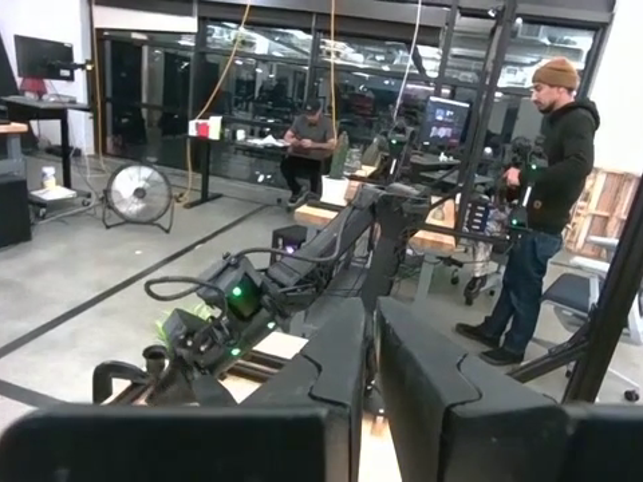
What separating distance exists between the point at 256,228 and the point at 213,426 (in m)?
4.347

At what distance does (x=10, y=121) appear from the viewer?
10.712ft

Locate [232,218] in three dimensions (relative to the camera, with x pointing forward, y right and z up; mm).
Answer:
(4486, -911, 226)

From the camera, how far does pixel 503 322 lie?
8.313 ft

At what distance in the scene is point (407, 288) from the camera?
3.174 m

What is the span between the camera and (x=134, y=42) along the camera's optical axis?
467.7 centimetres

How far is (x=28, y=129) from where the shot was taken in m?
3.263

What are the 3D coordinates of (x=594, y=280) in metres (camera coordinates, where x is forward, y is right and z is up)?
(2.286, 1.472, -0.213)

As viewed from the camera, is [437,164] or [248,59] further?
[248,59]

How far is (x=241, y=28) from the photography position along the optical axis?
14.525 ft

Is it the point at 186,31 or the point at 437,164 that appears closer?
the point at 437,164

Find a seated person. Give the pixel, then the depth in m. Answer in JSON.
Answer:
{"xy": [308, 141], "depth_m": 3.925}

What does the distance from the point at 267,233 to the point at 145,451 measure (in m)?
4.234

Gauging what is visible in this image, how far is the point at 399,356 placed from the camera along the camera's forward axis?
0.265 feet

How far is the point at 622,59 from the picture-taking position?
3738 mm

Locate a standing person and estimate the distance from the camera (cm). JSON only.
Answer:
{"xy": [545, 201], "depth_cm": 204.7}

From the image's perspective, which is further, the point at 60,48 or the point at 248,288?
the point at 60,48

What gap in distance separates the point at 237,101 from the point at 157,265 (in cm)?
217.6

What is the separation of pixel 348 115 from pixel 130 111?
2481mm
